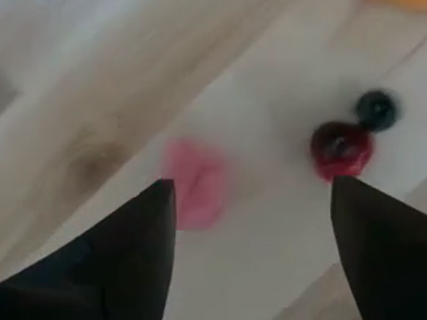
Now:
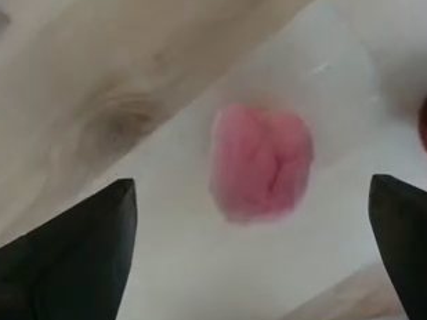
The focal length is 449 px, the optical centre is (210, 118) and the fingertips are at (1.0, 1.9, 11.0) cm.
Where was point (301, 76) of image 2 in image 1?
[221, 125]
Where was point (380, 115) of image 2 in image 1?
[284, 152]
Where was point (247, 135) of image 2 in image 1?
[188, 170]
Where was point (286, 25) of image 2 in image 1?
[205, 89]
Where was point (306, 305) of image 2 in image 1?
out of view
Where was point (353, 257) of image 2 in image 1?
[289, 282]
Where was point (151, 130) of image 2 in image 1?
[115, 169]
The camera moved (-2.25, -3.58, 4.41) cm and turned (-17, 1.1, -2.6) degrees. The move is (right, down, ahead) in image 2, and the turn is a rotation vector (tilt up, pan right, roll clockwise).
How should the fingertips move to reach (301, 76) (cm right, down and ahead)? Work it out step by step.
Match in image 1: (221, 125)
Lens distortion: small
Corrected for the turn = (221, 125) rotated by (17, -1.1, 2.6) degrees = (215, -11)
Shift in y = -11 - 76 = -87 px
Pixels from centre = -11 - 118 = -129 px
Depth = (focal length × move down - pixels from centre × move ahead) / shift = (449 × (-3.58) - (-129) × 4.41) / (-87) = (-1607.42 - (-568.89)) / (-87) = -1038.53 / (-87) = 11.9 cm
Right of the camera = (x - centre x) × depth / focal length = (301 - 210) × 11.9 / 449 = 2.4 cm
Down from the camera = (y - centre y) × depth / focal length = (76 - 118) × 11.9 / 449 = -1.1 cm
Offset = (right, down, depth) - fingertips = (2.4, -1.1, 11.9) - (1.0, 1.9, 11.0) = (1.4, -3.0, 0.9) cm
If I closed now, would that point be between the fingertips? no
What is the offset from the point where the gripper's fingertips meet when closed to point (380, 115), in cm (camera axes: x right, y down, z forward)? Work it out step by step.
Match in image 1: (284, 152)
Lens distortion: small
Corrected for the turn = (284, 152) rotated by (17, -1.1, 2.6) degrees = (278, 20)
Shift in x = 278 - 380 = -102 px
Pixels from centre = 278 - 210 = 68 px
Depth = (focal length × move right - pixels from centre × move ahead) / shift = (449 × (-2.25) - 68 × 4.41) / (-102) = (-1010.25 - 299.88) / (-102) = -1310.13 / (-102) = 12.8 cm
Right of the camera = (x - centre x) × depth / focal length = (380 - 210) × 12.8 / 449 = 4.8 cm
Down from the camera = (y - centre y) × depth / focal length = (115 - 118) × 12.8 / 449 = -0.1 cm
Offset = (right, down, depth) - fingertips = (4.8, -0.1, 12.8) - (1.0, 1.9, 11.0) = (3.8, -2.0, 1.8) cm
If I closed now, would that point be between the fingertips? no
